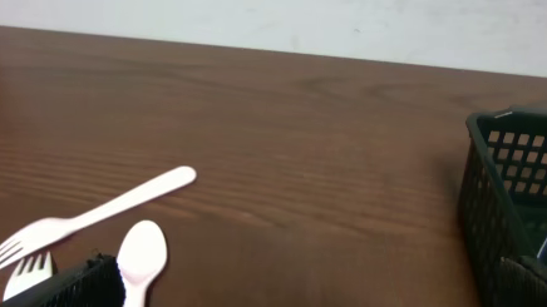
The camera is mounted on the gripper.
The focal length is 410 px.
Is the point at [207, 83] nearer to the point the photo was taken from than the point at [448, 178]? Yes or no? No
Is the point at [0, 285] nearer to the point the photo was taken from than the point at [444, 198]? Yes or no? Yes
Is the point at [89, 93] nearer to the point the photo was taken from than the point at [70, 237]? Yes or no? No
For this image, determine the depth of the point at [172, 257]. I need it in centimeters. Seen from the camera, the point at [172, 257] lies at a depth of 30.8 cm.
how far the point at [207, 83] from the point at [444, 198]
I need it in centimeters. Measured point to point, the point at [207, 83] and the point at [444, 198] are 31.9 cm apart.
